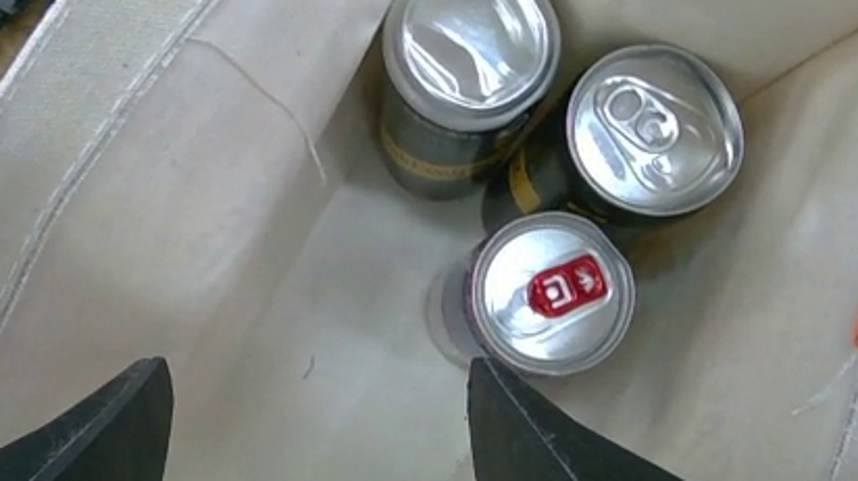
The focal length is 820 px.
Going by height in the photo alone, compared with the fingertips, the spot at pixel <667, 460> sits lower.
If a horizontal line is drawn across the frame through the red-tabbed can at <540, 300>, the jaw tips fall below it.
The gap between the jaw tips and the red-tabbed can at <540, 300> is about 5.0 inches.
